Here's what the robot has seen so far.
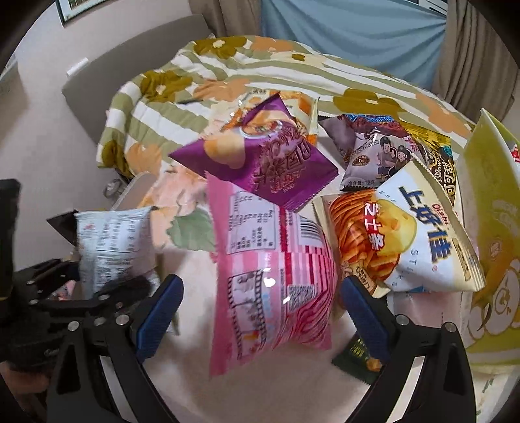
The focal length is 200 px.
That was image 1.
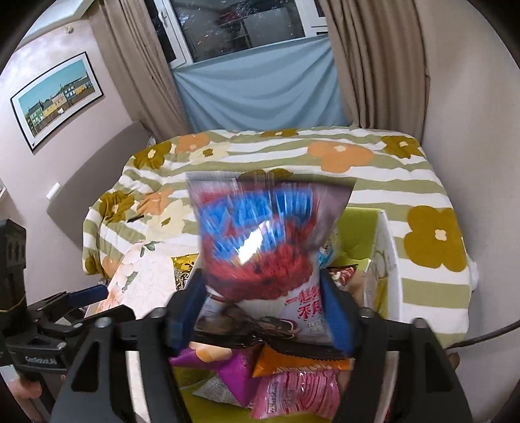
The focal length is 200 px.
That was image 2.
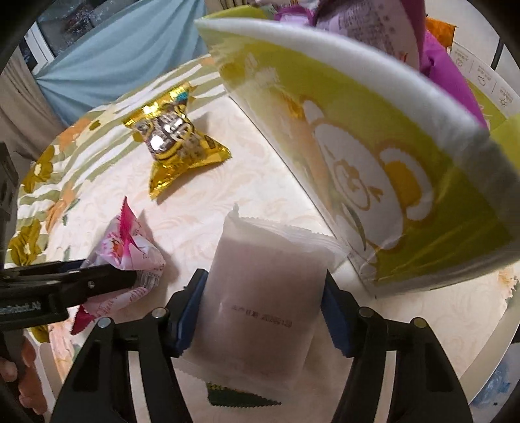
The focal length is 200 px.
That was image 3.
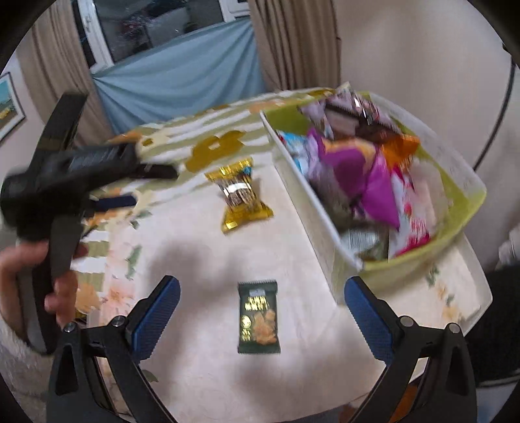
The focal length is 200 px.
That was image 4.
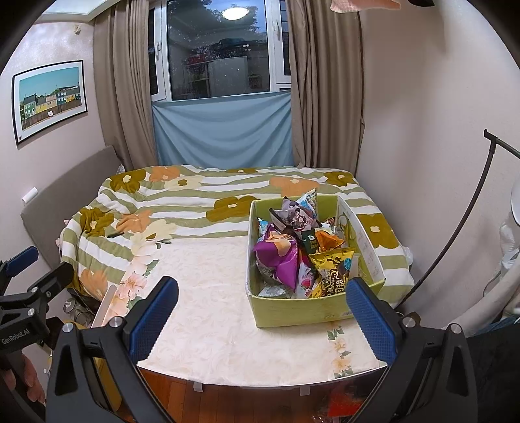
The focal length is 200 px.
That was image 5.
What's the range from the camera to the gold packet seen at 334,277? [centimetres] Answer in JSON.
{"value_cm": 29.3}

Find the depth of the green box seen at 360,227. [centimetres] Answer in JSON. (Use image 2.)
{"value_cm": 25.3}

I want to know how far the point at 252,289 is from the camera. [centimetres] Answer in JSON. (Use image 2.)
{"value_cm": 9.1}

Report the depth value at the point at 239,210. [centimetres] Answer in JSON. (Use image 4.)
{"value_cm": 30.9}

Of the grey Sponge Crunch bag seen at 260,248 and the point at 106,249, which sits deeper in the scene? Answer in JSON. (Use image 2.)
{"value": "point at 106,249"}

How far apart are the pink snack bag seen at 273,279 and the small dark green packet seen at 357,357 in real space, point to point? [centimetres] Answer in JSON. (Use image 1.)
{"value_cm": 10.3}

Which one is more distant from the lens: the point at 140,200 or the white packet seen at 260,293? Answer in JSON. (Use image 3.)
{"value": "point at 140,200"}

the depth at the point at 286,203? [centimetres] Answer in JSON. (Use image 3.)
{"value_cm": 15.0}

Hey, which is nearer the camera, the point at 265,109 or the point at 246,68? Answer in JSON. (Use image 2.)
{"value": "point at 246,68"}

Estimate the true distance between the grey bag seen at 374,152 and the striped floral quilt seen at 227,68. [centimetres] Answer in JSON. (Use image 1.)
{"value_cm": 90.7}

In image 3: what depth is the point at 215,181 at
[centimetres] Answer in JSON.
{"value_cm": 16.9}

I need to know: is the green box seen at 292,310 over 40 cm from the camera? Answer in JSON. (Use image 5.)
{"value": false}

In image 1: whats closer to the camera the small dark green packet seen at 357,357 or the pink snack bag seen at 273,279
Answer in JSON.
{"value": "pink snack bag"}

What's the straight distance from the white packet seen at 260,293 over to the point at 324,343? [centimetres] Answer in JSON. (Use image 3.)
{"value_cm": 5.5}

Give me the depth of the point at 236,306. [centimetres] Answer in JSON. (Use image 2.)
{"value_cm": 9.5}

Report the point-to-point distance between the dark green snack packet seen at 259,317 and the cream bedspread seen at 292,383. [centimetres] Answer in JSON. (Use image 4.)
{"value_cm": 9.2}

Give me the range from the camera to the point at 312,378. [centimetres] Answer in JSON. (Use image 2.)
{"value_cm": 16.5}

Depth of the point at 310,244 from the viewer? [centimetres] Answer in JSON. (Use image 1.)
{"value_cm": 8.9}

